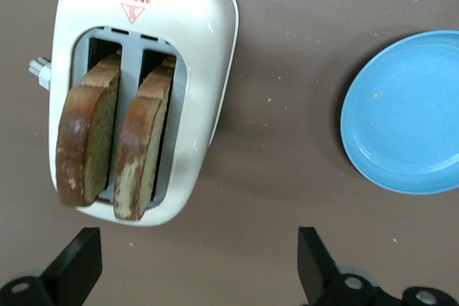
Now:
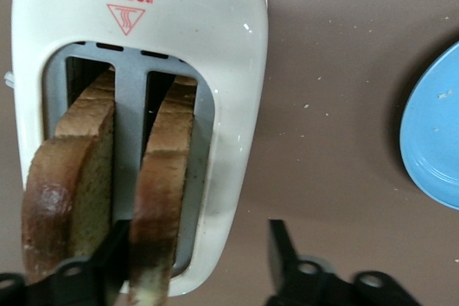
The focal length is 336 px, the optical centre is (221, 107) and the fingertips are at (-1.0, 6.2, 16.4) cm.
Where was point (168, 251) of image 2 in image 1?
[142, 154]
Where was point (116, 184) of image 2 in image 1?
[116, 131]
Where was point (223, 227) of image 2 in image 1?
[190, 169]
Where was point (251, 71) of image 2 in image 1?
[213, 51]
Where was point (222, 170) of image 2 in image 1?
[190, 122]
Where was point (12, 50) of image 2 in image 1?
[54, 33]
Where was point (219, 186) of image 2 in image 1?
[187, 133]
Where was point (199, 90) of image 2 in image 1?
[177, 63]
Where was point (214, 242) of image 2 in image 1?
[183, 181]
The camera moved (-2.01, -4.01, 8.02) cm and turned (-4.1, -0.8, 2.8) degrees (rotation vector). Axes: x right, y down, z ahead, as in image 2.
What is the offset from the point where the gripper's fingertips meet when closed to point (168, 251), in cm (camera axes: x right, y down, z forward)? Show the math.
Same point in image 1: (142, 154)
Lens distortion: small
Corrected for the turn = (142, 154) rotated by (4.1, 0.8, -2.8) degrees = (149, 133)
Shift in y = 133 - 251 = -118 px
Pixels from centre = 133 - 107 = 26 px
Depth = (focal length * move down - pixels from centre * move ahead) / shift = (336 * (-4.01) - 26 * 8.02) / (-118) = (-1347.36 - 208.52) / (-118) = -1555.88 / (-118) = 13.2 cm
Right of the camera = (x - centre x) * depth / focal length = (168 - 221) * 13.2 / 336 = -2.1 cm
Down from the camera = (y - centre y) * depth / focal length = (251 - 107) * 13.2 / 336 = 5.7 cm
From the fingertips = (right, down, depth) - fingertips = (-2.1, 5.7, 13.2) - (-1.0, 6.2, 16.4) = (-1.1, -0.5, -3.2) cm
Between the fingers? maybe
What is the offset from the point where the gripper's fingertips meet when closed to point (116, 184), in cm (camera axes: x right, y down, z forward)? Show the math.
Same point in image 1: (116, 131)
Lens distortion: small
Corrected for the turn = (116, 131) rotated by (4.1, 0.8, -2.8) degrees = (122, 112)
Shift in y = 112 - 184 = -72 px
Pixels from centre = 112 - 107 = 5 px
Depth = (focal length * move down - pixels from centre * move ahead) / shift = (336 * (-4.01) - 5 * 8.02) / (-72) = (-1347.36 - 40.1) / (-72) = -1387.46 / (-72) = 19.3 cm
Right of the camera = (x - centre x) * depth / focal length = (116 - 221) * 19.3 / 336 = -6.0 cm
Down from the camera = (y - centre y) * depth / focal length = (184 - 107) * 19.3 / 336 = 4.4 cm
From the fingertips = (right, down, depth) - fingertips = (-6.0, 4.4, 19.3) - (-1.0, 6.2, 16.4) = (-5.0, -1.8, 2.9) cm
Between the fingers? no
